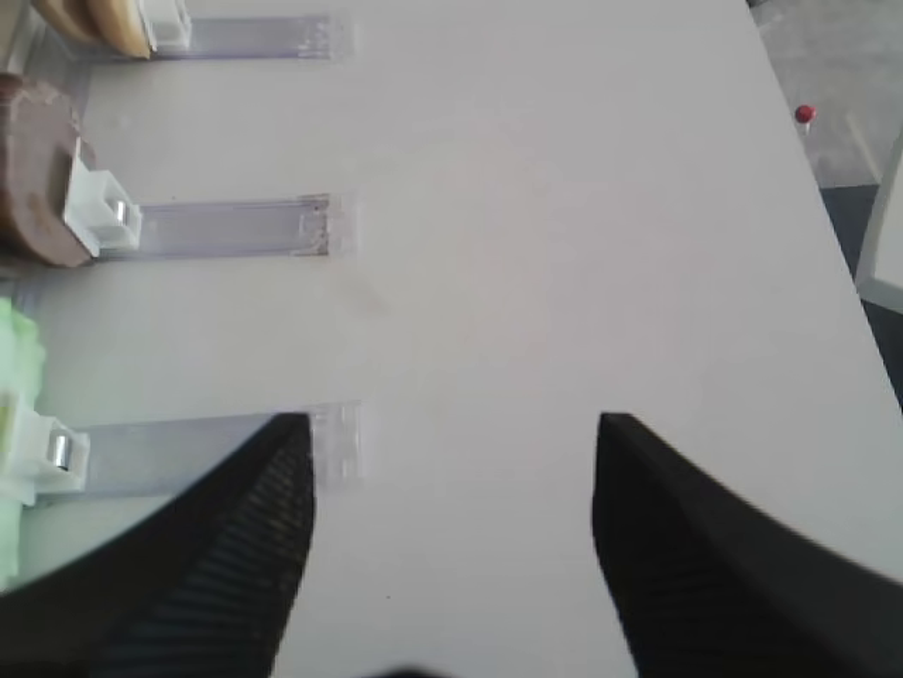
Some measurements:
Operator: how far forward along the tool axis is the lettuce located at (17, 355) relative to the finger tips
[A] 16.2cm
[B] 7.4cm
Robot: A
Operator: can u tell if the lettuce located at (17, 355) is left or right of gripper
[A] left
[B] right
Robot: A
